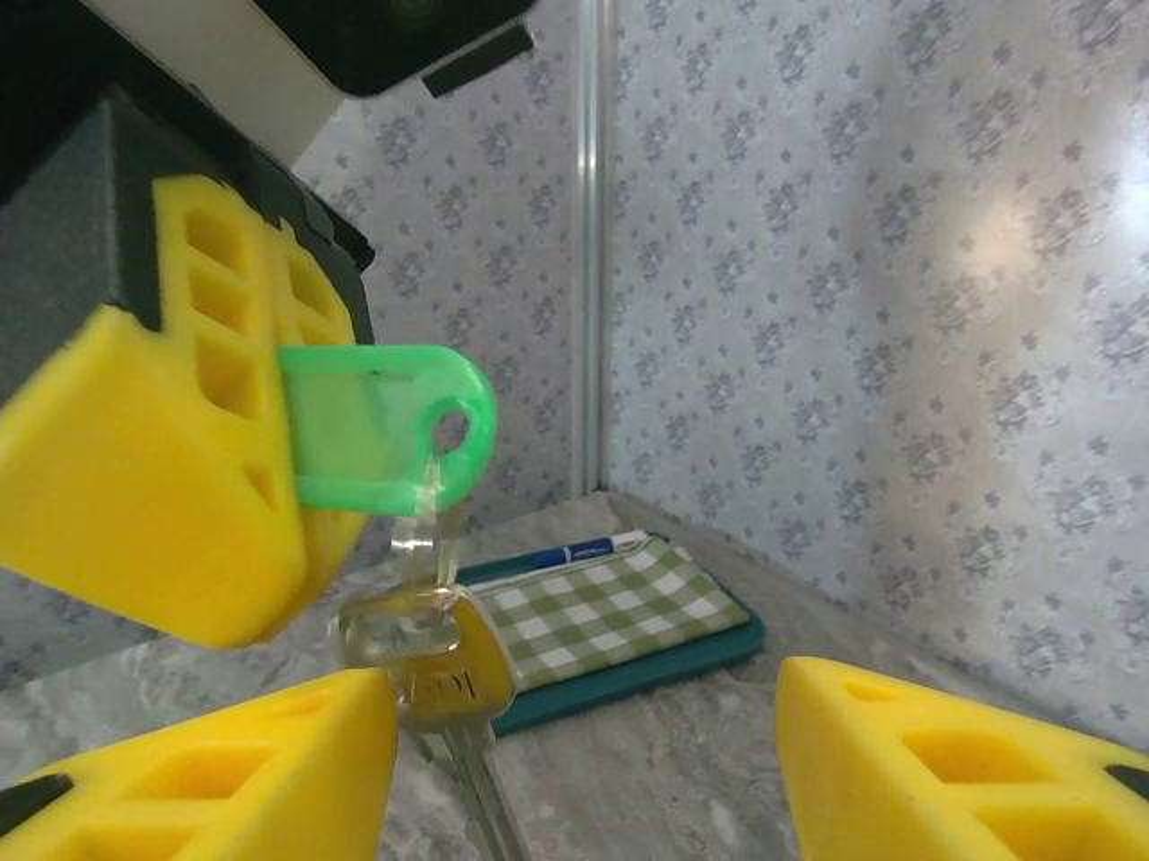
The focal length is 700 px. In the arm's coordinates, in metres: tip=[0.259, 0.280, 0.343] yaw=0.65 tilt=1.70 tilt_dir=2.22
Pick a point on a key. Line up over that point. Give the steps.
Key: pixel (433, 635)
Going straight down, the gripper lands: below the image
Offset right in the image ≈ -0.021 m
Offset up in the image ≈ 0.004 m
Image right, in the arm's axes = (cos(yaw), sin(yaw)) = (cos(0.65), sin(0.65)) = (0.796, 0.605)
Image up, in the arm's axes = (-sin(yaw), cos(yaw)) = (-0.605, 0.796)
Move = offset right · image right + offset up · image up = -0.021 · (0.796, 0.605) + 0.004 · (-0.605, 0.796) = (-0.019, -0.010) m
New position = tip + move = (0.259, 0.280) + (-0.019, -0.010) = (0.240, 0.270) m
Distance to move = √((-0.019)² + (-0.010)²) = 0.021 m
Lined up before the move (within 0.02 m)? 0.021 ≥ 0.02, so no
